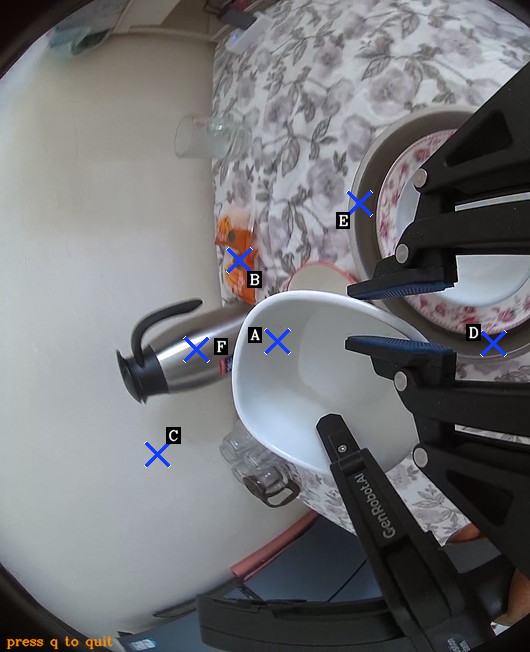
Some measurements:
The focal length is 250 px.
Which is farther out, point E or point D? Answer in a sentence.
Point E is further.
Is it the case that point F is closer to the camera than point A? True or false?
false
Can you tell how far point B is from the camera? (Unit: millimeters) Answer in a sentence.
Point B sits about 417 mm away.
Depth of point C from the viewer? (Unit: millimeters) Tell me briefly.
Estimated at 529 mm.
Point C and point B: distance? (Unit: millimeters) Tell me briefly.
About 540 mm, straight-line.
